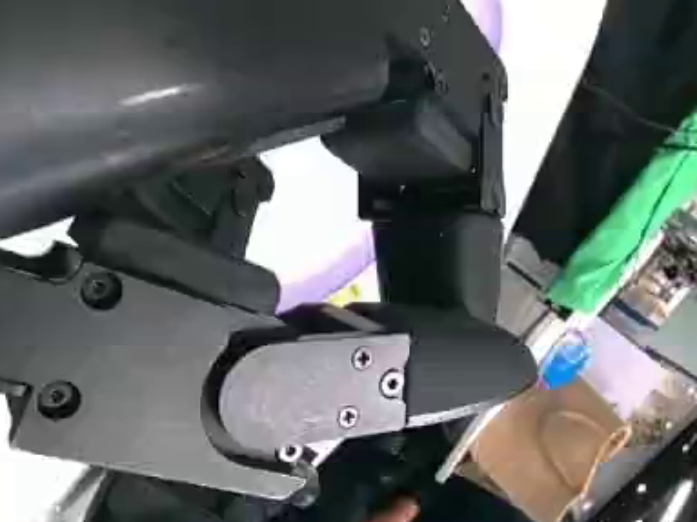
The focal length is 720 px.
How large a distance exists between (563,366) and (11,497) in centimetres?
126.1

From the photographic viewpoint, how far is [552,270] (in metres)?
1.07

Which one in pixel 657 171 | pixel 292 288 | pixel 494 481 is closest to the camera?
pixel 292 288

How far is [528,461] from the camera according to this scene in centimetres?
137.7

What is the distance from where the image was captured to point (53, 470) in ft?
1.16

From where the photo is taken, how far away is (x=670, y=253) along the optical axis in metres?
5.90

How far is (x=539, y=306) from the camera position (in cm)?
112.2

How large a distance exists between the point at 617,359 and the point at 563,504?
4.67m

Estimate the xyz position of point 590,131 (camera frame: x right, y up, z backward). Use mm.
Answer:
(313, 168, -915)

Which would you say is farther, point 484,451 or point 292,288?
point 484,451

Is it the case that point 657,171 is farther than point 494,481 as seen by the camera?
No

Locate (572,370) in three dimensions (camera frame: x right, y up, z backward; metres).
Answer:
(0.468, -0.229, -1.463)

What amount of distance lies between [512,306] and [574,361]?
367 mm

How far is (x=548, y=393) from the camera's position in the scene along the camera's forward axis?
148.1 cm

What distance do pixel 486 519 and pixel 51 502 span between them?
1339mm

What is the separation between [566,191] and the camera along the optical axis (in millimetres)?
981

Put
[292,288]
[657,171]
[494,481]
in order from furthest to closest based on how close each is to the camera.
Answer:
[494,481], [657,171], [292,288]

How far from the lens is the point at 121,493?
37.0cm

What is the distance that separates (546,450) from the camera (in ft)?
4.55

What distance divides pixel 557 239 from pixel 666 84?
0.928ft

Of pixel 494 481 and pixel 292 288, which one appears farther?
pixel 494 481

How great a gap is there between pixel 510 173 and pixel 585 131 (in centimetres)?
31.5

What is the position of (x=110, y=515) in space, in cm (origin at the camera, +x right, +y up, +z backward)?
(-12.2, -13.1, -37.0)
